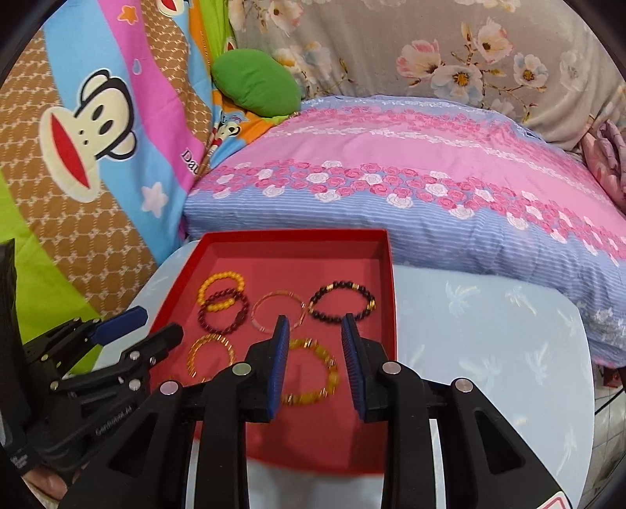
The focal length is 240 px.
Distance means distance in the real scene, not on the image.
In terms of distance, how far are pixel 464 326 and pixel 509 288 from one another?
96mm

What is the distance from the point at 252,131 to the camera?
0.60 m

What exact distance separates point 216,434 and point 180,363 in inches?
9.18

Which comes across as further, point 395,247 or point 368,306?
point 395,247

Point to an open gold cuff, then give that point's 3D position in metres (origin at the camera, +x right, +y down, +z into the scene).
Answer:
[194,352], at (-0.136, 0.100, 0.238)

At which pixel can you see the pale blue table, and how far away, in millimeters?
(488, 333), 202 millimeters

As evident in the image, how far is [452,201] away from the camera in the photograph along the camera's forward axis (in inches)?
12.23

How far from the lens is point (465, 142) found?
0.48 meters

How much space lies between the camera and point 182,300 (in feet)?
0.86

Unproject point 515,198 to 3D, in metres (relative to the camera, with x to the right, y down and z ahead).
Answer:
(0.354, -0.114, 0.304)

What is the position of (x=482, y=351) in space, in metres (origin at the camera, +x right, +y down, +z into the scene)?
(0.170, 0.089, 0.191)

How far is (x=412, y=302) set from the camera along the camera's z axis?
248 mm

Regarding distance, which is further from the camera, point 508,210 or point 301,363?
point 508,210

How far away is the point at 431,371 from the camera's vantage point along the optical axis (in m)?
0.19

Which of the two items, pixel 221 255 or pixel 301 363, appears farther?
pixel 221 255

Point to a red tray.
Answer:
(387, 280)

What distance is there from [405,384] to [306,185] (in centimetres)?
35.3

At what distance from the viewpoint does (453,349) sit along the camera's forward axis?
0.20 m

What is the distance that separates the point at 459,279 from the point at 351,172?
0.25 m

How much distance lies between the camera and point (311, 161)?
0.44m
